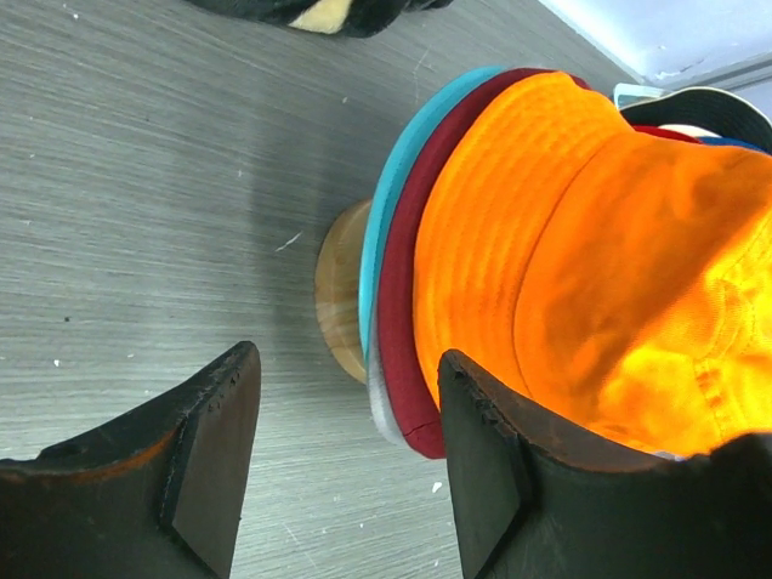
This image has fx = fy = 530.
The side offset from the fingertips to the wooden stand @ (338, 266) works out to 9 millimetres left.
The lateral shift required before the jaws line up with the orange hat @ (628, 251) is 111 millimetres right.
The approach depth from the fingertips to the orange hat @ (628, 251) is about 64 millimetres.
The fingertips would draw even with the wooden stand @ (338, 266) after a forward move of 164 millimetres.
